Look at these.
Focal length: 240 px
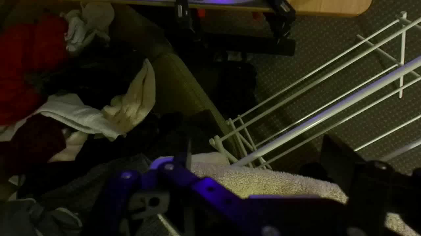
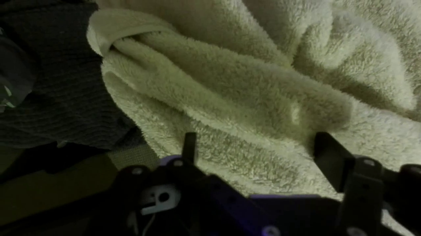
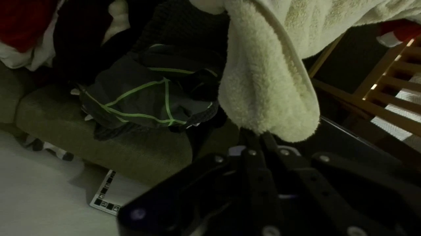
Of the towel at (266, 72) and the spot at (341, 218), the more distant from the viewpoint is the towel at (266, 72).
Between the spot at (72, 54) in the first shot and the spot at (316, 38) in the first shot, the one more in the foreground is the spot at (72, 54) in the first shot.
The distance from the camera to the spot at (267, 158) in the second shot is 15.6 centimetres.
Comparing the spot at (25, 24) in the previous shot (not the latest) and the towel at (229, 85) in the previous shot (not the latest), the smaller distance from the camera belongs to the towel at (229, 85) in the previous shot (not the latest).
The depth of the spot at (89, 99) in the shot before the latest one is 51.8 centimetres.
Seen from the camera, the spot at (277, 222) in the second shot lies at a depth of 7.3 centimetres.
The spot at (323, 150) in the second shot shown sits 14.8 centimetres from the camera.
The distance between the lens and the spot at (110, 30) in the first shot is 87.7 centimetres.
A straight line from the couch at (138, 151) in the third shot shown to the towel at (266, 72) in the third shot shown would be 70.3 centimetres long.
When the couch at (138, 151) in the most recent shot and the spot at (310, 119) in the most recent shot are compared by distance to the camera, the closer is the spot at (310, 119) in the most recent shot.
